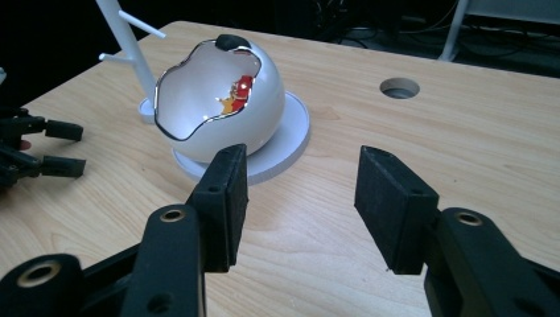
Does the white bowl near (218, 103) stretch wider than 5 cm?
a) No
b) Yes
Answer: b)
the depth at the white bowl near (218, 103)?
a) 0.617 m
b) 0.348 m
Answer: b)
